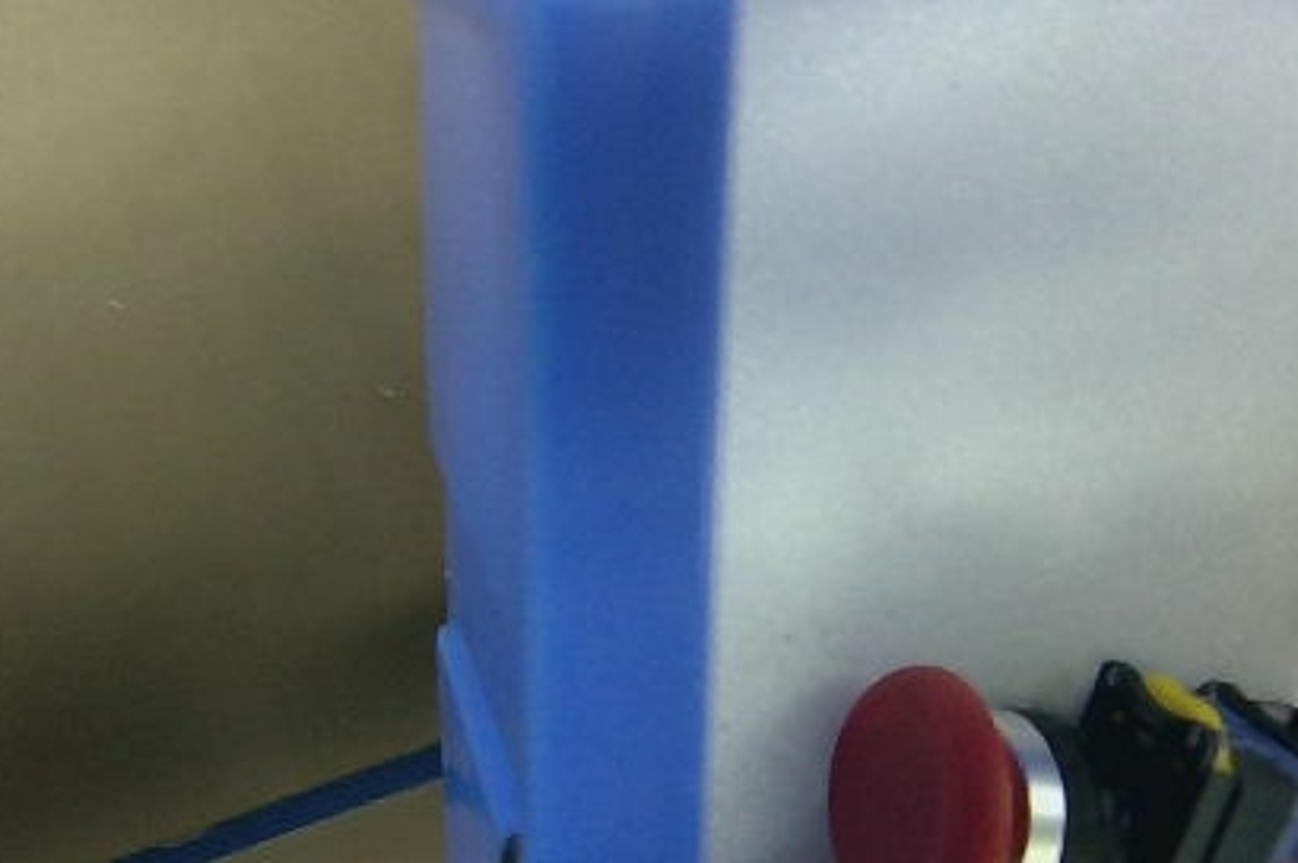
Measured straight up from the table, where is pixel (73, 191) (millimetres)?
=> ~0 millimetres
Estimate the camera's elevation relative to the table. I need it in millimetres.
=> ~355 millimetres
